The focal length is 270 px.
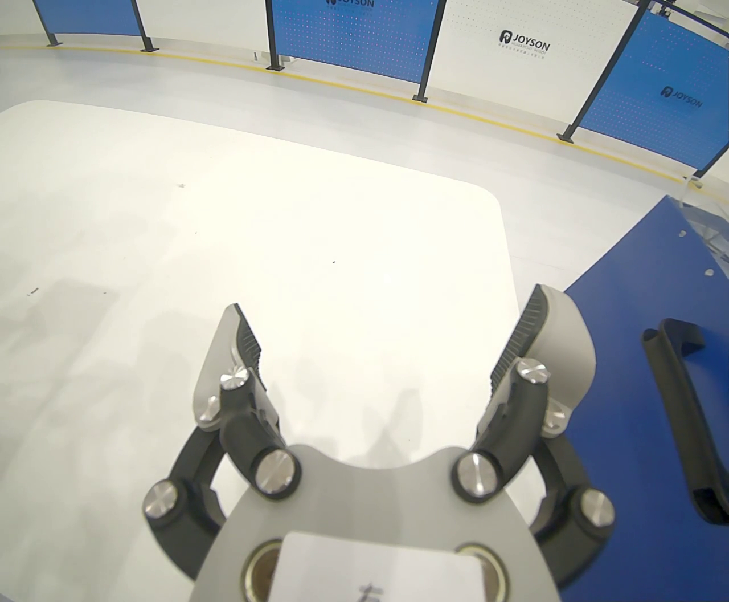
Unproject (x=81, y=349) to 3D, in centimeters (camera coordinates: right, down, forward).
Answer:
(-26.3, 5.4, 22.6)

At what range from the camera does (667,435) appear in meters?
0.182

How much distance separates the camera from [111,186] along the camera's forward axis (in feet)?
1.183

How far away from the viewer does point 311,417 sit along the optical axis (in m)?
0.226

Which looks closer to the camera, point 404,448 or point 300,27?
point 404,448

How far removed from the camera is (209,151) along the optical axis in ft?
1.436

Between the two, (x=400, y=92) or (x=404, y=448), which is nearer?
(x=404, y=448)

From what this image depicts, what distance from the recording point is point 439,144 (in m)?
2.166

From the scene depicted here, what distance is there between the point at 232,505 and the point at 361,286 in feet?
0.732

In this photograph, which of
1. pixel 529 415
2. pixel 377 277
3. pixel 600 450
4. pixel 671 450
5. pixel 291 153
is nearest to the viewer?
pixel 529 415

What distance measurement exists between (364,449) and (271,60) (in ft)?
11.762

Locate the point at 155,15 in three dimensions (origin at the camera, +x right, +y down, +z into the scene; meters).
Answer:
(-2.239, -2.810, 2.462)

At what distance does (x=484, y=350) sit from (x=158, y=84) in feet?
11.222

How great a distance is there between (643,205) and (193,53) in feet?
14.755

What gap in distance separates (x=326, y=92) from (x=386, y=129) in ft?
2.767

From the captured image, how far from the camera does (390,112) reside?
2416 mm

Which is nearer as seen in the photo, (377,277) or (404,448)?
(404,448)

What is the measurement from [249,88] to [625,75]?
3159 mm

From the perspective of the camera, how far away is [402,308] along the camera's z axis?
0.307m

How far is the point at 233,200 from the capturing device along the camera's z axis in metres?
0.376

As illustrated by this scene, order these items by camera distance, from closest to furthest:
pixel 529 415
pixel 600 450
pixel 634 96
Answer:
pixel 529 415 → pixel 600 450 → pixel 634 96

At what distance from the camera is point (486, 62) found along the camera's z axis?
2279 millimetres

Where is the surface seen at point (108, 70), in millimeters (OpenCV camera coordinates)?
(-2618, -2156, 2384)
